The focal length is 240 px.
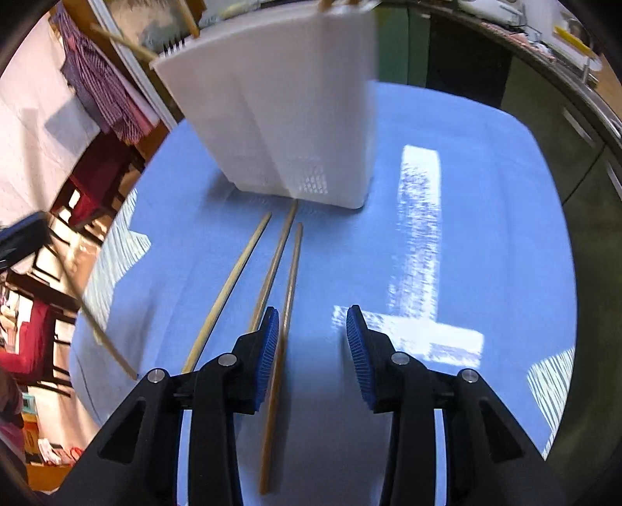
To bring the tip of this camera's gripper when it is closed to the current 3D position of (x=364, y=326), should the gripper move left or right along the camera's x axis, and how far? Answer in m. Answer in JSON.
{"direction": "right", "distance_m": 0.024}

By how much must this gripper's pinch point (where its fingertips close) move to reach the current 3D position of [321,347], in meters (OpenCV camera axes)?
(0.007, 0.027, 0.031)

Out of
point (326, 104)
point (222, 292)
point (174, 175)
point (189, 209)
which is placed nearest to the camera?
point (326, 104)

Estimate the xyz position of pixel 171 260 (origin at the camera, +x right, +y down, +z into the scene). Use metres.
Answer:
(-0.142, 0.004, 0.217)

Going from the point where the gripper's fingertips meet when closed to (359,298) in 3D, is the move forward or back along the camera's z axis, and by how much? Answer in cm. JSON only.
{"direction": "forward", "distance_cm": 4.1}

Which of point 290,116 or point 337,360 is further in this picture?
point 337,360

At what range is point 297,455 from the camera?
0.13 metres

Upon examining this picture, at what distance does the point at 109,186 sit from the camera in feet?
2.98

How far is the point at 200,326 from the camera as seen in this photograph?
183 mm

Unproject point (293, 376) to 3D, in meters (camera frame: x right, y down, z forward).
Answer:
(-0.011, 0.085, 0.155)

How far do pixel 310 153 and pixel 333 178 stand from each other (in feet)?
0.09

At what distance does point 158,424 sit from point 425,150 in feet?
0.94

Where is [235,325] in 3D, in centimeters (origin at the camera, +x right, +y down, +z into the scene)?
(-5.8, 5.4, 17.8)

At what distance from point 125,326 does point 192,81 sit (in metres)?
0.24

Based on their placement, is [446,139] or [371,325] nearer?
[371,325]

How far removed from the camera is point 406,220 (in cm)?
18.7

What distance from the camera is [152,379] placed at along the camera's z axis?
6.2 centimetres

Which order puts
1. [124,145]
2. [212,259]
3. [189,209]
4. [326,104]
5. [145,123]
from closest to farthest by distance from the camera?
[326,104] → [212,259] → [189,209] → [145,123] → [124,145]

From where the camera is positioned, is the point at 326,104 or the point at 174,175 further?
the point at 174,175

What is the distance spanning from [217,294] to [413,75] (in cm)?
162.7

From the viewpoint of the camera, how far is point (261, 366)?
0.08 meters

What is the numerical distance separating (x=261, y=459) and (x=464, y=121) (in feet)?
1.36

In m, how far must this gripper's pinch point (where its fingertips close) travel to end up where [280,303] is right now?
0.06

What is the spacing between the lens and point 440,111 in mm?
240

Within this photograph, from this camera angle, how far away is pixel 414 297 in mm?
161

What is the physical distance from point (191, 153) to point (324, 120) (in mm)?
259

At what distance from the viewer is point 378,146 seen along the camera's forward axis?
227 millimetres
